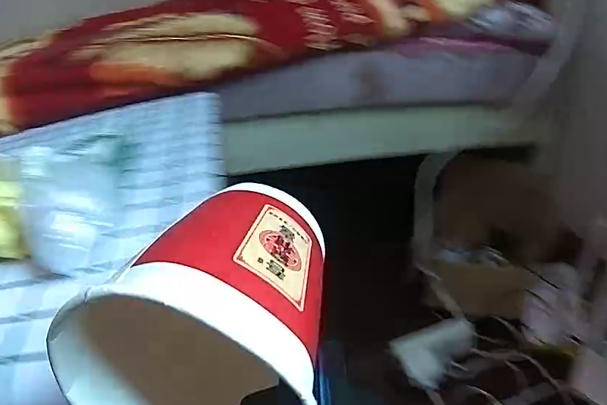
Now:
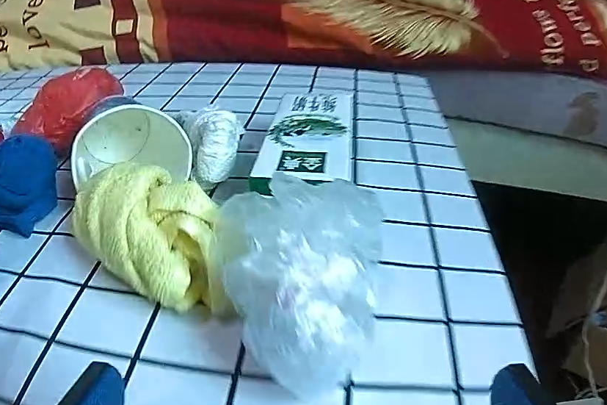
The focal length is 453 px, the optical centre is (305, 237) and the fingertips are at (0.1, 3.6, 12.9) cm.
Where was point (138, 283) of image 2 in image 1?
out of view
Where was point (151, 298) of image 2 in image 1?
out of view
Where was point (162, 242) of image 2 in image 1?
out of view
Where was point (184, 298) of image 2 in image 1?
[9, 247]
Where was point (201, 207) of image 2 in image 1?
[8, 193]
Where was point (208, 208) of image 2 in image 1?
[12, 192]
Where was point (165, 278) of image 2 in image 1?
out of view
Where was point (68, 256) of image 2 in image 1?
out of view
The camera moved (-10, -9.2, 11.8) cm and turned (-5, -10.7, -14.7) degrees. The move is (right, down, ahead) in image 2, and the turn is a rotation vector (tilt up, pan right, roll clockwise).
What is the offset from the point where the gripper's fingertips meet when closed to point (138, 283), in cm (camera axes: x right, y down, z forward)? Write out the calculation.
In image 1: out of view, so can't triangulate
Depth by eye ≈ 19.1 cm
Right of the camera ≈ -7.5 cm
Down from the camera ≈ 2.0 cm
From the fingertips = (right, down, depth) - fingertips = (-7.5, 2.0, 19.1) - (0.1, 3.6, 12.9) = (-7.6, -1.6, 6.2) cm
Between the fingers? no
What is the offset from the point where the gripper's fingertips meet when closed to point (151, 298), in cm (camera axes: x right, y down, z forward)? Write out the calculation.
In image 1: out of view, so can't triangulate
Depth by eye ≈ 19.6 cm
Right of the camera ≈ -7.0 cm
Down from the camera ≈ 2.8 cm
From the fingertips = (right, down, depth) - fingertips = (-7.0, 2.8, 19.6) - (0.1, 3.6, 12.9) = (-7.1, -0.8, 6.7) cm
Between the fingers? no
